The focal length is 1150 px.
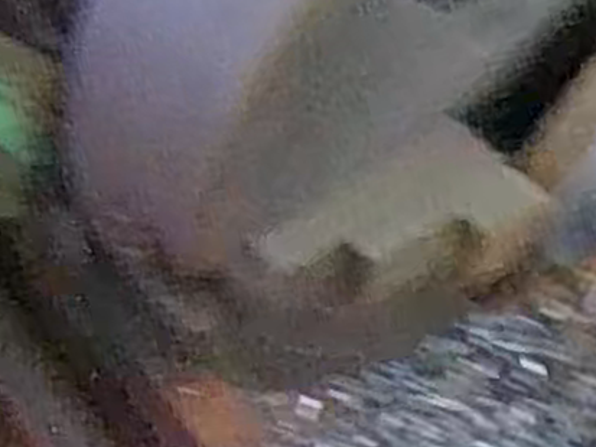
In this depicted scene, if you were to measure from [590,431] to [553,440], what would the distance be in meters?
0.030

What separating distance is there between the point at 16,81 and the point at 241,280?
22.2 cm

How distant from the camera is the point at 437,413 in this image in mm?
854

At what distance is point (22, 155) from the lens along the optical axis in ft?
2.172

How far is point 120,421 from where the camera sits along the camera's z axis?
855mm

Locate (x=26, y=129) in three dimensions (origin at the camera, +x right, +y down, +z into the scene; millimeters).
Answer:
(-157, -55, 657)

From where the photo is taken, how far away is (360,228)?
0.524 metres

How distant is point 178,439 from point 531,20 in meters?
0.443

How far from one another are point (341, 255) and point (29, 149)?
0.748 ft

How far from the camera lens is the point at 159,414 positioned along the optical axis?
851mm

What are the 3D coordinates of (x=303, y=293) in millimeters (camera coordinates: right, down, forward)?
(2, 32, 529)

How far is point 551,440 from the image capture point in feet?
2.790

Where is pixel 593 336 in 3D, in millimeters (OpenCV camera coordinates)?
(223, 87, 906)

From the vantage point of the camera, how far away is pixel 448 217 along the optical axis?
53.6 cm

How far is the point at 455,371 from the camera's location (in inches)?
34.87

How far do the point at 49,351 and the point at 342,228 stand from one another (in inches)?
16.16

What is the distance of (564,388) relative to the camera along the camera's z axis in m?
0.880
